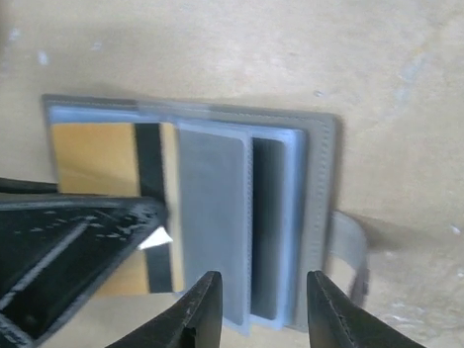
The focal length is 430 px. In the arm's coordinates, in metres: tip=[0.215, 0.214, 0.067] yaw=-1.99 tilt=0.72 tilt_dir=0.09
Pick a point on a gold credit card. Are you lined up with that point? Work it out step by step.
Gold credit card: pixel (116, 156)
Going straight down, the gripper lands at: (312, 236)
Offset right in the image ~ -0.083 m
Offset up in the image ~ 0.036 m
Image right, in the arm's axes = (cos(yaw), sin(yaw)) = (cos(-1.99), sin(-1.99)) = (-0.407, -0.913)
Image up, in the arm's axes = (-sin(yaw), cos(yaw)) = (0.913, -0.407)
Move = offset right * image right + offset up * image up = -0.083 * (-0.407, -0.913) + 0.036 * (0.913, -0.407) = (0.067, 0.061) m
New position = tip + move = (0.215, 0.214) + (0.067, 0.061) = (0.282, 0.275) m
Length of the move = sqrt(0.067**2 + 0.061**2) = 0.091 m
Lined up (within 0.02 m)? 0.091 >= 0.02, so no
